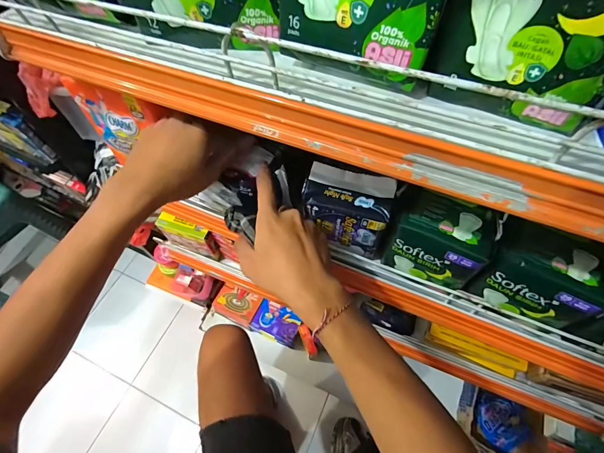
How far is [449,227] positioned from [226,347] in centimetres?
45.1

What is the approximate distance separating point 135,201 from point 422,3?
0.281 metres

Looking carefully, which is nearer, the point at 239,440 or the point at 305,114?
the point at 305,114

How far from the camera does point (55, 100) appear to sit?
0.622 m

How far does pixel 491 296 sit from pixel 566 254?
3.37 inches

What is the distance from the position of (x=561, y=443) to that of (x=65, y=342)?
85.1 cm

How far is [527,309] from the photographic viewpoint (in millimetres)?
342

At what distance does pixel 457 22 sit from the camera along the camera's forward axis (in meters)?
0.196

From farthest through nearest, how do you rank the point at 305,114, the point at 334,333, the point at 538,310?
the point at 538,310 → the point at 334,333 → the point at 305,114

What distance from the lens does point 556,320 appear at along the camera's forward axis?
340mm

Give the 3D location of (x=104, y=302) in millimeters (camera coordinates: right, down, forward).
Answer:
(-750, 288, 1195)

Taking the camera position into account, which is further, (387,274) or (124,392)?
(124,392)

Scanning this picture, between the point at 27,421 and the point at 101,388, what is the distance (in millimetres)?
187

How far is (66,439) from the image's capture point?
3.060 feet

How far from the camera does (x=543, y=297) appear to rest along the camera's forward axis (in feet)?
1.045

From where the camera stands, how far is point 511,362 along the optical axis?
0.491 metres

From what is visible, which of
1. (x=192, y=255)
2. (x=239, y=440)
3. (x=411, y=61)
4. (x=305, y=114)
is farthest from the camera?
(x=192, y=255)

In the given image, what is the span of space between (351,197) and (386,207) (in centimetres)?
3.9

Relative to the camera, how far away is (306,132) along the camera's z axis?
0.255 m

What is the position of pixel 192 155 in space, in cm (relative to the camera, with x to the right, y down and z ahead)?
(-11.3, -7.3, 32.7)

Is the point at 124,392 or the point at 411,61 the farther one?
the point at 124,392

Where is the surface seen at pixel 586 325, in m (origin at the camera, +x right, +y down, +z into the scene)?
(0.299, 0.104, 0.331)

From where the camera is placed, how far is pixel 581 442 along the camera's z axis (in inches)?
23.14
